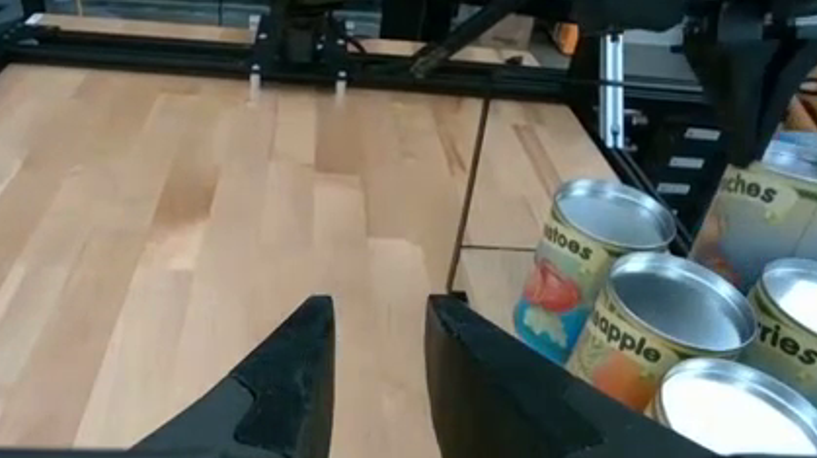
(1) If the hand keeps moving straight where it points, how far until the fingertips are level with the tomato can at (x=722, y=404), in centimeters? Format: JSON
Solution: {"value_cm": 11.6}
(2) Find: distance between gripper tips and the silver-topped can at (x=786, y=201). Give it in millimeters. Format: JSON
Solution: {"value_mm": 351}
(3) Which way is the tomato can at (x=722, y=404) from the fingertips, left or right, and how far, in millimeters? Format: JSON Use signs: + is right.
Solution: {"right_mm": 154}
